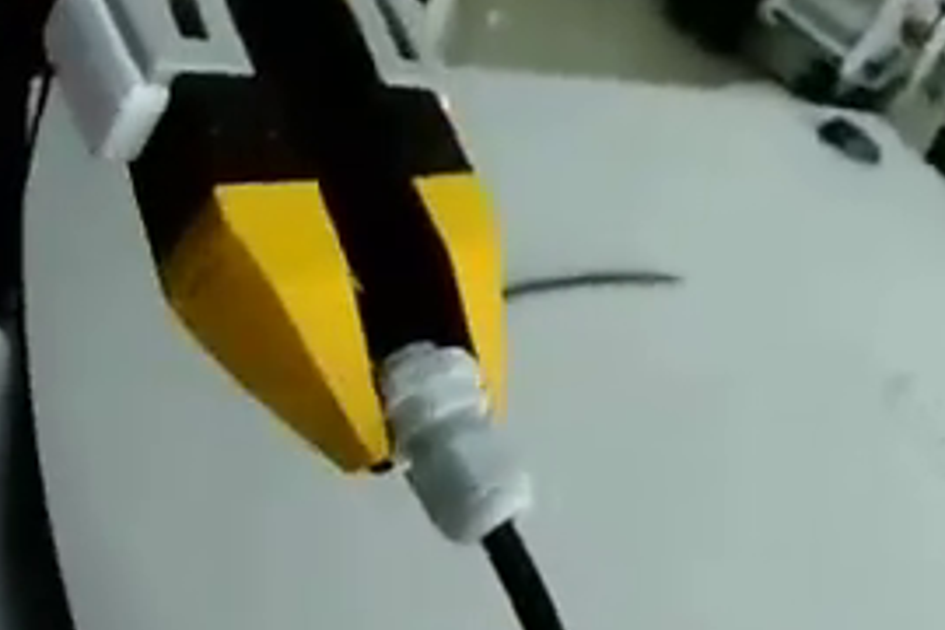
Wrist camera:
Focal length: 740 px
Q1. If I'm looking through this camera, how far away is the gland? No need to be exact.
A1. It's about 11 centimetres away.

Q2. How big is the gland along its longest side? No need to be exact.
A2. I'd say 3 centimetres.

Q3. check: width of the gland < 3.7 centimetres? (yes/no)
A3. yes

